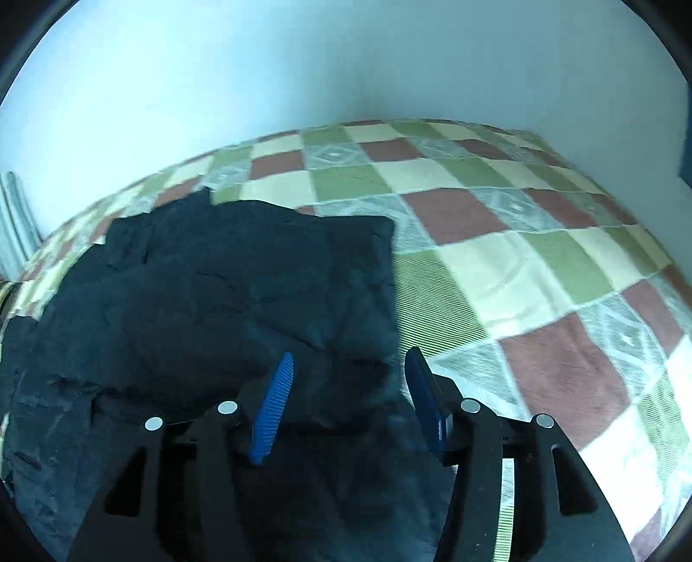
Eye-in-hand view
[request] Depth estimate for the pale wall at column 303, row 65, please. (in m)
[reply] about 0.492 m
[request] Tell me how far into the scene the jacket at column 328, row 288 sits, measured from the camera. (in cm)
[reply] about 16.6 cm
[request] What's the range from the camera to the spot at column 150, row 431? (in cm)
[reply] about 5.3 cm
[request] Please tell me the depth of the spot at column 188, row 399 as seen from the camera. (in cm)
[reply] about 12.3 cm
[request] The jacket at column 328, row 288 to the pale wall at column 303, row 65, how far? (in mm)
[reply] about 648 mm
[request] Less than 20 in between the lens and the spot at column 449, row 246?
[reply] yep
